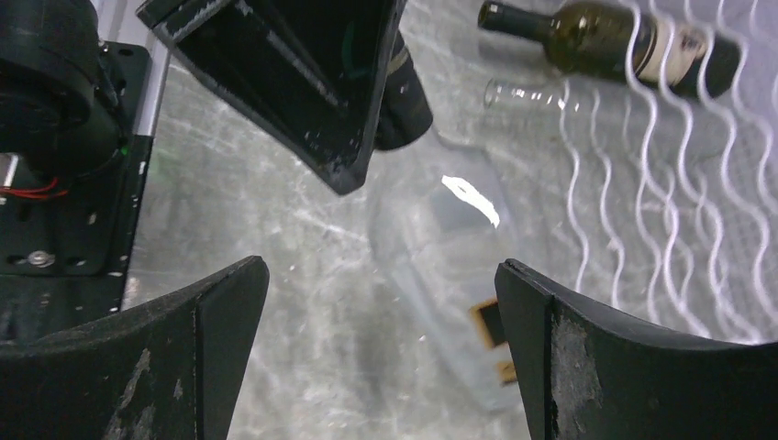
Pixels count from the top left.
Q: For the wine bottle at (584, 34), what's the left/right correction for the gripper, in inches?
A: 7.8in to the right.
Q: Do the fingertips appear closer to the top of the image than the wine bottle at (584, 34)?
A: No.
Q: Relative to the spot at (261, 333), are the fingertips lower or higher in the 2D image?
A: Higher.
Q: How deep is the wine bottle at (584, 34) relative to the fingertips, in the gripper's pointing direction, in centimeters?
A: About 32.5cm.
